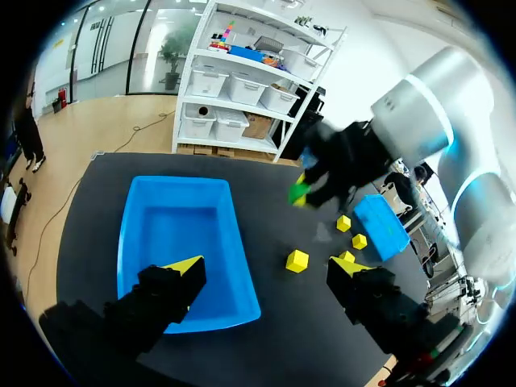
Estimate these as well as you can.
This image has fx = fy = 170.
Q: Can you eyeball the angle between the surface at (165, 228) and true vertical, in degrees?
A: 90
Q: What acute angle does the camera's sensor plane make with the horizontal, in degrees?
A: 48
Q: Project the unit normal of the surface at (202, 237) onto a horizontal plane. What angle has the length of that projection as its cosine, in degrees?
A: 90
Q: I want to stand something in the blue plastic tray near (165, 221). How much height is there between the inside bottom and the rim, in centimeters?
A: 7.0
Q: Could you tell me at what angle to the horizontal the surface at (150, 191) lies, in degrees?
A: 90
